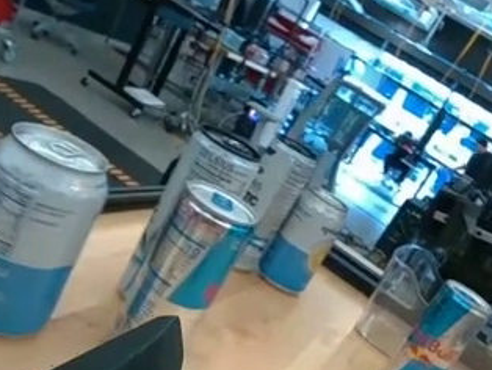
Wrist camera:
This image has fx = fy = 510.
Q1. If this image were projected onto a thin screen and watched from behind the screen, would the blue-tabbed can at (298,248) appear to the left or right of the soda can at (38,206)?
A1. left

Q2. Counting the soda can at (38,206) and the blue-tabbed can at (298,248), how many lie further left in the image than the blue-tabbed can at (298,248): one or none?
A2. one

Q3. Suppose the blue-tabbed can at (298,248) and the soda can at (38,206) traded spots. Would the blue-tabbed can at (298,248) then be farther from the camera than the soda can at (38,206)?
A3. no

